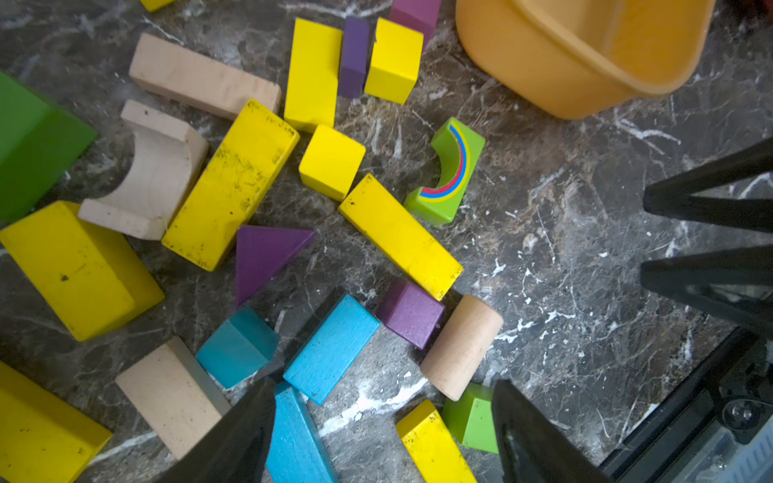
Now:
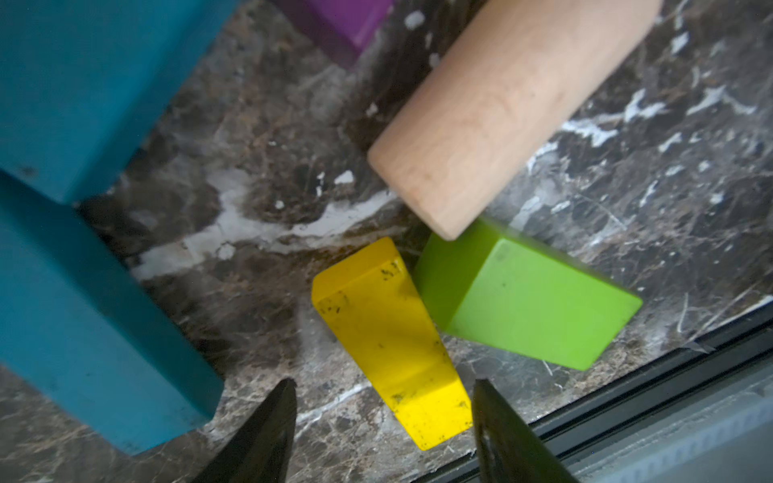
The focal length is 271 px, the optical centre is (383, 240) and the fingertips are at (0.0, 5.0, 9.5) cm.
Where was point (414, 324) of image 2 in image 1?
[446, 444]
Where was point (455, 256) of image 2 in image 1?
[459, 407]
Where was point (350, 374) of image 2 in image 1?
out of view
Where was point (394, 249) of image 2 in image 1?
[432, 405]
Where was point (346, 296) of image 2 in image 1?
[415, 433]
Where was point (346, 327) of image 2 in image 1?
[416, 450]
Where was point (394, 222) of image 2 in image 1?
[429, 391]
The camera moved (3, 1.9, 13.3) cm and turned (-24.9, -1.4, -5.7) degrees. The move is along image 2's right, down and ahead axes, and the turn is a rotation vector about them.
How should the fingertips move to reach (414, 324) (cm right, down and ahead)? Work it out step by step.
In image 1: (446, 444)
Lens distortion: small, but non-square pixels can throw off triangulation
Depth by eye ≈ 9.0 cm
Right of the camera ≈ 1.0 cm
Down from the camera ≈ 2.6 cm
From the fingertips = (right, down, depth) - fingertips = (1.0, 2.6, 9.0) - (0.0, 5.0, 9.5) = (1.0, -2.4, -0.5) cm
If I closed now, would that point be between the fingertips? no
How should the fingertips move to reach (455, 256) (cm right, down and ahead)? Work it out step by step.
In image 1: (459, 407)
Lens distortion: small, but non-square pixels can throw off triangulation
Depth by eye ≈ 7.7 cm
Right of the camera = (x - centre x) · depth / focal length = (455 - 383) · 7.7 / 271 = 2.0 cm
Down from the camera = (y - centre y) · depth / focal length = (256 - 240) · 7.7 / 271 = 0.5 cm
From the fingertips = (right, down, depth) - fingertips = (2.0, 0.5, 7.7) - (0.0, 5.0, 9.5) = (2.0, -4.5, -1.8) cm
If I closed now, would that point be between the fingertips? no
